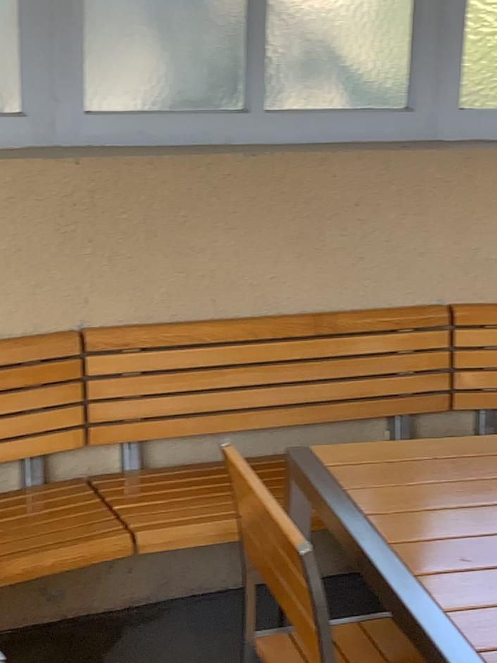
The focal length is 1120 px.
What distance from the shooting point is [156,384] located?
117 inches

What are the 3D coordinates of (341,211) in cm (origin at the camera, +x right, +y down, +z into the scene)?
(26, -34, 312)

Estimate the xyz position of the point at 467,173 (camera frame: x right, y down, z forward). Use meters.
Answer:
(0.62, -0.45, 3.19)

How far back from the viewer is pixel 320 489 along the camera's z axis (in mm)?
2204

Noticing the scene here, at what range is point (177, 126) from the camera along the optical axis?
2956 mm

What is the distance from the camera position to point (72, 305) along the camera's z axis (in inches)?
115

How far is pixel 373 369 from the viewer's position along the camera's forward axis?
3191 millimetres

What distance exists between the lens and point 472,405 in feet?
10.8

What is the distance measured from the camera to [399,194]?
3154 mm

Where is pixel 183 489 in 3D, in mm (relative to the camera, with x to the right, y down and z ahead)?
(-167, 405, 2918)

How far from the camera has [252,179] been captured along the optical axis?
3.01 meters

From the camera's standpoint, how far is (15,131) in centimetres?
282
